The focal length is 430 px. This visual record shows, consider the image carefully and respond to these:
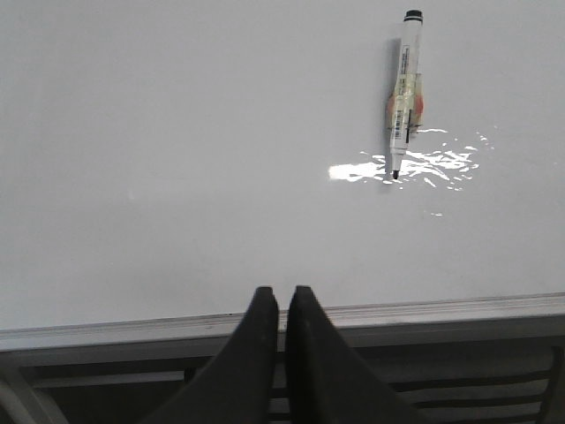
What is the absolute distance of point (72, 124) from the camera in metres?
0.392

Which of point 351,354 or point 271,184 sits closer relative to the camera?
point 351,354

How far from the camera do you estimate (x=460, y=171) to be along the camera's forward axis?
378 mm

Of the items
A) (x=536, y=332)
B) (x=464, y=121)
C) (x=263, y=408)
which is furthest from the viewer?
(x=536, y=332)

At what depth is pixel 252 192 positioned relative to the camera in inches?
15.20

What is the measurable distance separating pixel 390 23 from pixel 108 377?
1.497ft

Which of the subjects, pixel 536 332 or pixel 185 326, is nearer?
pixel 185 326

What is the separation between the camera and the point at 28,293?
1.298ft

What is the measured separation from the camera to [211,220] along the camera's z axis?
0.388m

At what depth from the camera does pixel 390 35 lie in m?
0.379

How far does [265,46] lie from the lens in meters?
0.384

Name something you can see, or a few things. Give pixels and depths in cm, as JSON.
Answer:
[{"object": "small orange-tinted clip", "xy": [408, 101], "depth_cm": 35.5}]

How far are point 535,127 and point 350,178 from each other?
16.2cm

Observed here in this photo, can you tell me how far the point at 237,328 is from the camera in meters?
0.091

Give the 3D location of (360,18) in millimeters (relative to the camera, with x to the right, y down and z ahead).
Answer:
(67, -152, 380)

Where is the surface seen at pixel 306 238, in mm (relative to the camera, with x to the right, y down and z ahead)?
(21, 39, 385)

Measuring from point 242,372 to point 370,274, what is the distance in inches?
12.67

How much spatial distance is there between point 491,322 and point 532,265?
0.061 m
